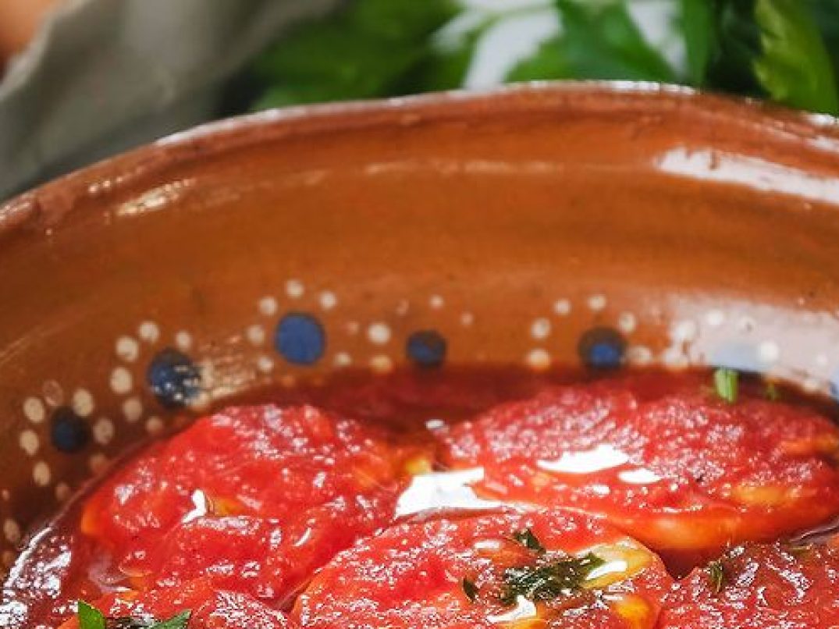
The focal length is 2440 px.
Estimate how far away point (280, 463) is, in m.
0.415
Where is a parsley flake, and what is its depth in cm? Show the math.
Position in the image: (548, 578)
Edges: (500, 592), (605, 562)
Apparent size = sqrt((605 - 500)**2 + (592 - 562)**2) = 109 px
Physical size ~ 1.7 cm
Depth = focal length * physical size / apparent size = 2440 * 1.7 / 109 = 38.1 cm
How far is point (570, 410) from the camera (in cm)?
43.0
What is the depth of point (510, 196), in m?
0.459
